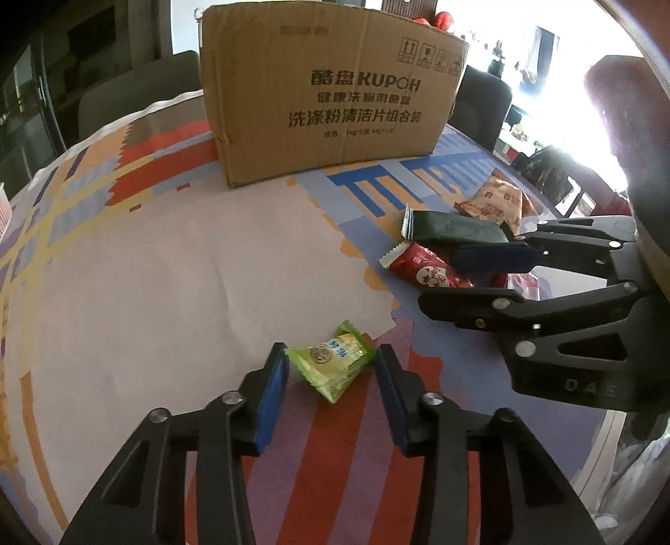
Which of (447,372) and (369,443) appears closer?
(369,443)

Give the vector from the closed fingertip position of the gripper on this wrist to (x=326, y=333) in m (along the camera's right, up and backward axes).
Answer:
(-0.002, 0.009, -0.004)

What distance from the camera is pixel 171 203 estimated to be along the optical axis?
17.8cm

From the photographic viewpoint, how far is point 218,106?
125 mm

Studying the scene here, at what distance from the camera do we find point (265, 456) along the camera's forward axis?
0.320 feet

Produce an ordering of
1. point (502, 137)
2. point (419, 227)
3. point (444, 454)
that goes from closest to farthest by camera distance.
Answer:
point (444, 454), point (419, 227), point (502, 137)

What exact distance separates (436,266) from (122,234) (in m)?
0.24

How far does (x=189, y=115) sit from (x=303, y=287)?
14.61 inches

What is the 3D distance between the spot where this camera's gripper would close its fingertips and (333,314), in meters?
0.02

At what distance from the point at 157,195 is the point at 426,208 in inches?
9.46

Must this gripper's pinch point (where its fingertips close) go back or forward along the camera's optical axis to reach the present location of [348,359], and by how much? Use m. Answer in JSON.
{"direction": "back", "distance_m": 0.019}

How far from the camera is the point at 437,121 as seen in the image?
0.21 metres

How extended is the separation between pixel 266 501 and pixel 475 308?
13.0cm

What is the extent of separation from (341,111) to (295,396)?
199 millimetres

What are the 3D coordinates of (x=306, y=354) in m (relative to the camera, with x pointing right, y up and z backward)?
(-0.011, -0.030, -0.108)

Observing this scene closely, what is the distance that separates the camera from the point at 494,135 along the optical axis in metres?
0.51

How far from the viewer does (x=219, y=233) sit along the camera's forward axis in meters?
0.16

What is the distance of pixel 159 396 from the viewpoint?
10.3 cm

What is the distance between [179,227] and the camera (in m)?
0.16

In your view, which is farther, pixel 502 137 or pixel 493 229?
pixel 502 137

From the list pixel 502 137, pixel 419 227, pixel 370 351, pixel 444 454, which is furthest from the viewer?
pixel 502 137

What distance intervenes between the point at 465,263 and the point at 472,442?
109mm

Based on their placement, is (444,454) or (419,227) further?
(419,227)

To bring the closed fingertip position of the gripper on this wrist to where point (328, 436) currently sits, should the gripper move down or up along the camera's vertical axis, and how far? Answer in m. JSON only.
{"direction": "down", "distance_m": 0.036}

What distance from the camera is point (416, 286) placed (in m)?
0.15

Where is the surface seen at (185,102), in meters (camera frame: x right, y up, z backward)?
(-0.283, 0.353, -0.344)

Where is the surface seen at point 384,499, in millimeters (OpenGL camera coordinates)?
(25, -102, -89)
